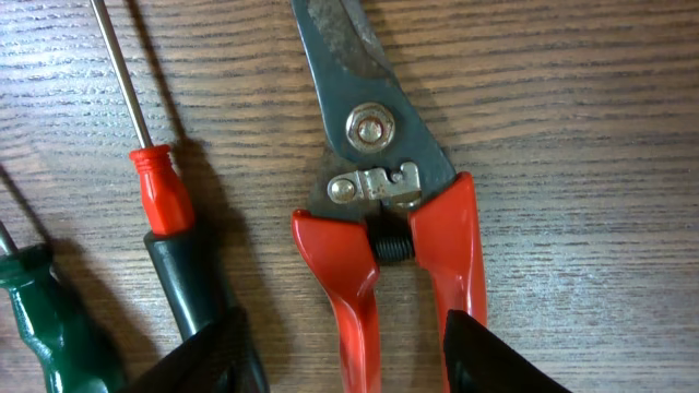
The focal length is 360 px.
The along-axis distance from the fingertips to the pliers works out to 0.014 meters.
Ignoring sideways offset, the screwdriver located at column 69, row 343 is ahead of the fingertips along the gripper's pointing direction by 0.010 meters.
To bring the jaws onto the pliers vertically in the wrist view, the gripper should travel 0.036 meters up.
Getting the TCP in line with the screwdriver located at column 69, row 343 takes 0.088 meters left and 0.019 meters down.
